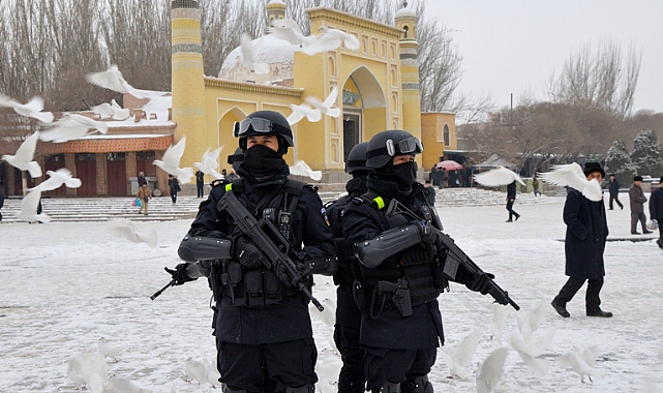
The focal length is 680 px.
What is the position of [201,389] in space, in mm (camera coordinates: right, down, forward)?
(-906, 1341, 4758)

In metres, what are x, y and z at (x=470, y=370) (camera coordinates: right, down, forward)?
(1.05, 1.32, 5.18)

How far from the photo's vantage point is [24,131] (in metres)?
29.4

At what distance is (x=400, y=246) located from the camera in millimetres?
3277

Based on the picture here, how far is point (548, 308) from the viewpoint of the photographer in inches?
294

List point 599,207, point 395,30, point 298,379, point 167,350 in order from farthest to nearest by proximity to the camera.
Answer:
point 395,30, point 599,207, point 167,350, point 298,379

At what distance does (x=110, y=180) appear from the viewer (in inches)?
1246

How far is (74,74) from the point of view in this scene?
117 feet

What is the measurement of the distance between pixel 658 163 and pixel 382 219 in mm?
44013

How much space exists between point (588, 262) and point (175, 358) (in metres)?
4.05

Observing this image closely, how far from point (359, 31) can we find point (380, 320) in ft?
110

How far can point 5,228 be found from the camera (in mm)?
21109

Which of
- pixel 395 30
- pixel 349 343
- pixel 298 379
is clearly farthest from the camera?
pixel 395 30

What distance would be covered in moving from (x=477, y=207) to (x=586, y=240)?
24184mm

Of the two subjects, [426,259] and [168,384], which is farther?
[168,384]

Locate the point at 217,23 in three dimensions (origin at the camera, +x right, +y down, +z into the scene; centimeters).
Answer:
(-724, -1103, 4356)

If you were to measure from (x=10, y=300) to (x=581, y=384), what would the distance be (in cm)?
685

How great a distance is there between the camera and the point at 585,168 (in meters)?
6.75

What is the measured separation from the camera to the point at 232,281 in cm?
327

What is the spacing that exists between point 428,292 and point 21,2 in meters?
37.8

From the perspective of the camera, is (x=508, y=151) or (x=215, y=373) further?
(x=508, y=151)

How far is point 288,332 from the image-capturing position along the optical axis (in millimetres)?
3283
